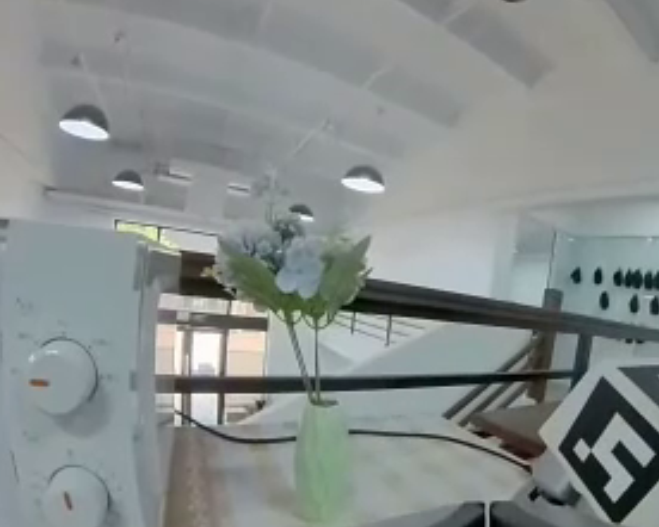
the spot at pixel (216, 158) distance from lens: 569.8 cm.
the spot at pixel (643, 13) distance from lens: 188.1 cm.
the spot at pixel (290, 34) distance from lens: 368.1 cm.
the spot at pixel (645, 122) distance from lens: 212.7 cm.
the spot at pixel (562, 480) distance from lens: 13.3 cm.
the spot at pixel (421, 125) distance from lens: 451.9 cm.
